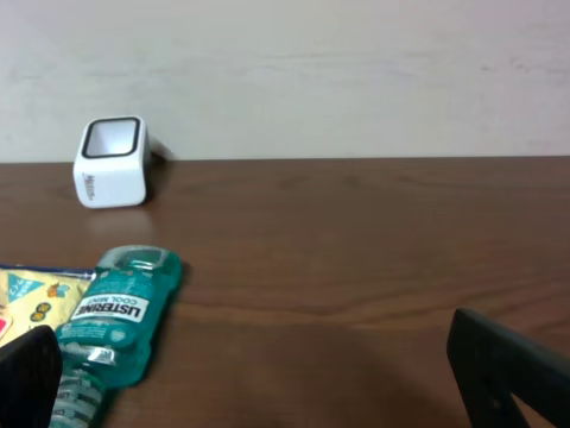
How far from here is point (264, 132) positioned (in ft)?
1.92

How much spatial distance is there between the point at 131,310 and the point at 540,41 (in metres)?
0.58

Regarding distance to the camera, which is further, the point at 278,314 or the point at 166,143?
the point at 166,143

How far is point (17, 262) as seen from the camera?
15.04 inches

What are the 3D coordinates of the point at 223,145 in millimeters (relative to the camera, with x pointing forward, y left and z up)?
(596, 96, 107)

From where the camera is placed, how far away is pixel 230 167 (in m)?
0.58

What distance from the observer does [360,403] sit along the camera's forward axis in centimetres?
26.4

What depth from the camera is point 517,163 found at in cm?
59.0

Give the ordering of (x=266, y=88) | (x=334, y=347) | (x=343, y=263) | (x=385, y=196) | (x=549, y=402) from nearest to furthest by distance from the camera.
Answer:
(x=549, y=402) < (x=334, y=347) < (x=343, y=263) < (x=385, y=196) < (x=266, y=88)

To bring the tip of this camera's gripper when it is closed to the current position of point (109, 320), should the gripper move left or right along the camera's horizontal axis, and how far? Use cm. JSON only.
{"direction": "left", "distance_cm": 11.4}

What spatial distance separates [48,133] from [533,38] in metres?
0.71

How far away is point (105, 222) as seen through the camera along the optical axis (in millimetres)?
450

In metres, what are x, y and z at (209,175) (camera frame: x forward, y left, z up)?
(0.559, 0.112, 0.057)

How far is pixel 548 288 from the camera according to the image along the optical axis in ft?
1.20

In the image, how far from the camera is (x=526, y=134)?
1.930ft

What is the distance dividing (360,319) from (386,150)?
0.34 metres

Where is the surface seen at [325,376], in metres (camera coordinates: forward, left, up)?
(0.280, -0.029, -0.116)

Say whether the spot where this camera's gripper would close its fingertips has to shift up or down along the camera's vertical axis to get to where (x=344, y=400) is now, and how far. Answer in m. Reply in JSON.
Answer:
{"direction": "down", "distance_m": 0.091}

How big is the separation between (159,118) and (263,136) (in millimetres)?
161

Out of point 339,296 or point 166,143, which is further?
point 166,143

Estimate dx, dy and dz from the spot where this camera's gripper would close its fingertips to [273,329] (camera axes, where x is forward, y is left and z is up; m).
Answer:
(0.221, -0.001, -0.060)

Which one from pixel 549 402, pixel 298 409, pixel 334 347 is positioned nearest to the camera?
pixel 549 402

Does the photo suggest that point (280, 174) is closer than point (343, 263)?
No

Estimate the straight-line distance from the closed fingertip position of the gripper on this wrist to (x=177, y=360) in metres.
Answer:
0.22

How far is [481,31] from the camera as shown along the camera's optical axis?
1.694ft

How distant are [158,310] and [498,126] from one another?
1.747 ft

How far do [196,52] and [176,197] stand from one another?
0.21 metres
